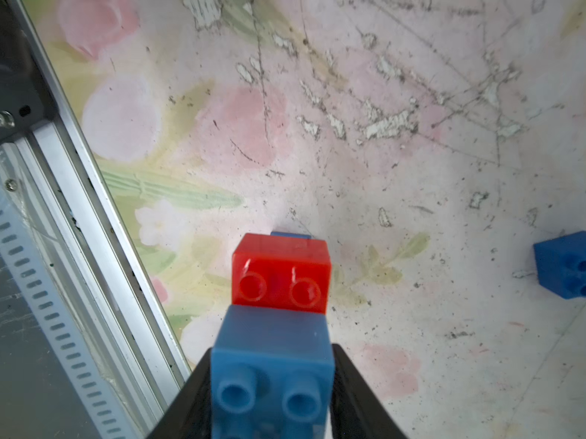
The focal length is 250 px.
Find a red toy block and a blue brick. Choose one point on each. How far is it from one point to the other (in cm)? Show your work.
Red toy block: at (280, 267), depth: about 8.1 cm
Blue brick: at (272, 354), depth: about 6.6 cm
Offset across the image: about 1.9 cm
Depth offset = 8.1 - 6.6 = 1.5 cm
Total distance = sqrt(offset across the image^2 + depth offset^2) = sqrt(1.9^2 + 1.5^2) = 2.4 cm
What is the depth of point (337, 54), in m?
0.167
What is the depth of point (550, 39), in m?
0.151
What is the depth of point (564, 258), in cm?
16.0
